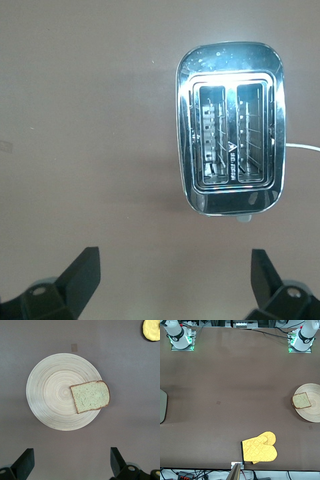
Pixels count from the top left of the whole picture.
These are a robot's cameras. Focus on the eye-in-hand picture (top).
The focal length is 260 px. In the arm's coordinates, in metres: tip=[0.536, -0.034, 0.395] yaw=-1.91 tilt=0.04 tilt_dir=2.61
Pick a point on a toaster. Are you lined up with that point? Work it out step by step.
Toaster: pixel (231, 156)
Spot straight below the gripper: (187, 178)
Gap right in the image ≈ 0.065 m
Gap up in the image ≈ 0.032 m
Image right, in the arm's axes = (cos(yaw), sin(yaw)) = (cos(-1.91), sin(-1.91)) = (-0.333, -0.943)
Image up, in the arm's axes = (-sin(yaw), cos(yaw)) = (0.943, -0.333)
Move = gap right × image right + gap up × image up = 0.065 × (-0.333, -0.943) + 0.032 × (0.943, -0.333) = (0.009, -0.072) m
Goal = tip + move = (0.536, -0.034) + (0.009, -0.072) = (0.545, -0.106) m
Distance to move = √(0.009² + (-0.072)²) = 0.073 m
Lined up (within 0.02 m)? 0.073 ≥ 0.02, so no
